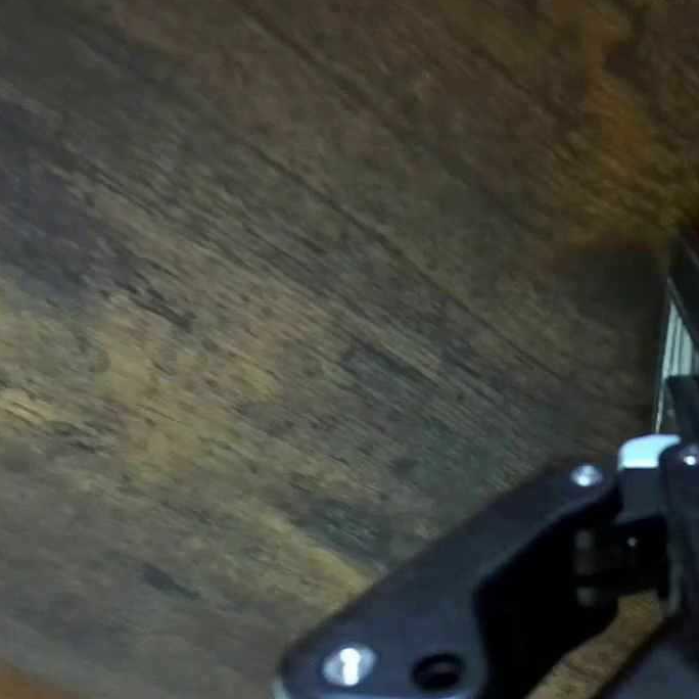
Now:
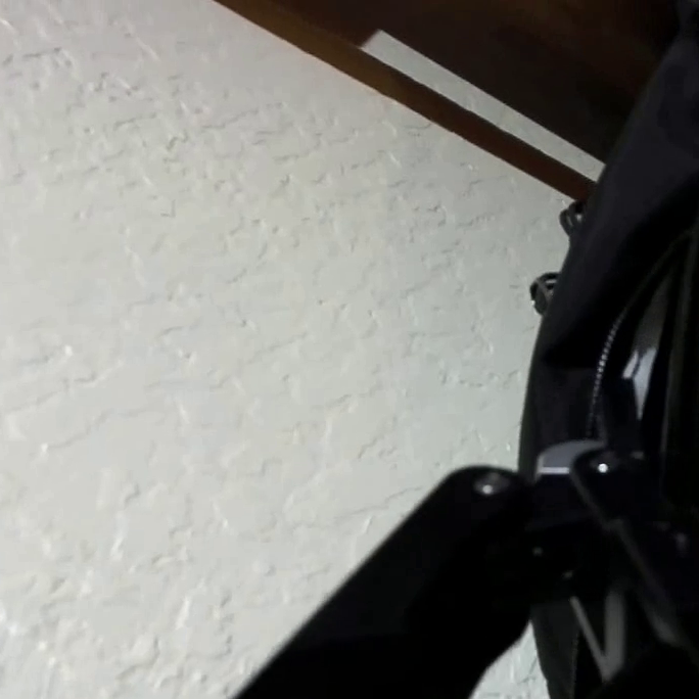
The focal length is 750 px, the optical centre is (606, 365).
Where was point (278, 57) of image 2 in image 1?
out of view
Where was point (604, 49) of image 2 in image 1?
out of view
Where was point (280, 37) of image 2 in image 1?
out of view
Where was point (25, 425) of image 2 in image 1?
out of view
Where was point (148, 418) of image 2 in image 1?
out of view
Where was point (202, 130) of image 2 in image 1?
out of view
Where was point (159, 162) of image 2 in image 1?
out of view
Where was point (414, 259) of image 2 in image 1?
out of view
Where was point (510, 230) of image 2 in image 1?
out of view
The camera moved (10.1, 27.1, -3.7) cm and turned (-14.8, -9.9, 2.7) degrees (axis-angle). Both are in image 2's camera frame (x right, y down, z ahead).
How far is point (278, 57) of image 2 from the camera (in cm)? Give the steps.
In image 1: out of view, so can't triangulate
Depth by eye ≈ 35.8 cm
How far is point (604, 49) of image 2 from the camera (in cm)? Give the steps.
In image 1: out of view, so can't triangulate
Depth by eye ≈ 37.8 cm
